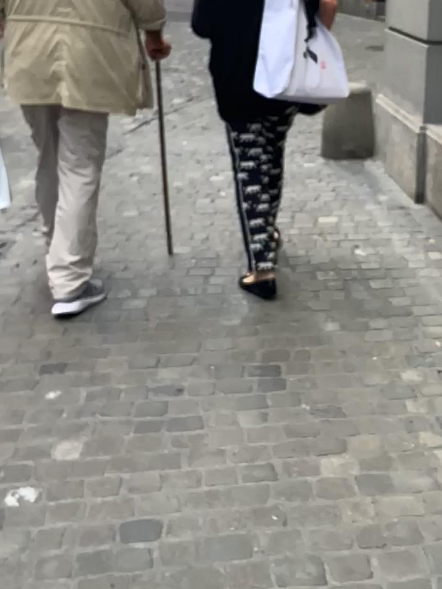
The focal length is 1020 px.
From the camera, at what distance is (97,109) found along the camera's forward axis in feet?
11.8

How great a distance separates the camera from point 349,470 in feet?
8.43

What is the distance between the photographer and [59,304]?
11.7 ft

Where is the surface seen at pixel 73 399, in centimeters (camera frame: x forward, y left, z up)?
(303, 42, -30)

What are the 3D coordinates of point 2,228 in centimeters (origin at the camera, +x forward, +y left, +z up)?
(473, 99, 30)

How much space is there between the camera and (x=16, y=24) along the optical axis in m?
3.49

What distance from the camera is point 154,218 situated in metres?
4.70

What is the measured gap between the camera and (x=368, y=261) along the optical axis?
4.04m

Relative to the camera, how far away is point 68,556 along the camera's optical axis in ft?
7.59

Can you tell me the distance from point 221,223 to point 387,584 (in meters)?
2.64

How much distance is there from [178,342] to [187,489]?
922mm

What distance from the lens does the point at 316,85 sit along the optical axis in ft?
11.6

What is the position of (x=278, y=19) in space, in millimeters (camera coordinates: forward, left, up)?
(3508, -197, 964)

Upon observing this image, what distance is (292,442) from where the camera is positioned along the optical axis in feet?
8.94
